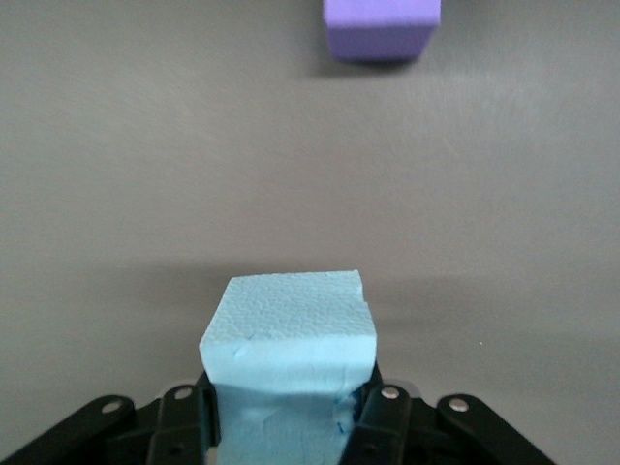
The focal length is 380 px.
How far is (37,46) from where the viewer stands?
282 millimetres

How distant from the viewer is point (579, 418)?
10.88 inches

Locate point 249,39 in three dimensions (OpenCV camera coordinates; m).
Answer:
(-0.045, -0.139, 0.266)

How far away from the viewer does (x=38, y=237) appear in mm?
303

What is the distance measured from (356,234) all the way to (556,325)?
15.9cm

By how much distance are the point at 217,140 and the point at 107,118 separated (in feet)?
0.292

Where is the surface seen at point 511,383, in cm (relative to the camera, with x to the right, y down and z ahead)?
(14.9, 11.2, 27.8)

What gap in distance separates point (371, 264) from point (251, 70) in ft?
0.545

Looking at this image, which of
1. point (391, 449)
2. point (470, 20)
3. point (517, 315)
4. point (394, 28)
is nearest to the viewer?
point (391, 449)

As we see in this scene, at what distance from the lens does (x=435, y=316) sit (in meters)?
0.278

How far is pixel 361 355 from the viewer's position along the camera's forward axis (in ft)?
0.427

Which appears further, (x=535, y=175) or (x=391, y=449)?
(x=535, y=175)

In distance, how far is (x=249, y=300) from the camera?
0.512 ft

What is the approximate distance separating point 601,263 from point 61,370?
1.418ft

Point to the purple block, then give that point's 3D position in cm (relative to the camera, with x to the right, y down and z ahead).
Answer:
[380,27], at (3.9, -11.8, 21.3)

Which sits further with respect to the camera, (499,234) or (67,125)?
(67,125)

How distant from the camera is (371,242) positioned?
10.85 inches

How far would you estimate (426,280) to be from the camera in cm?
27.5
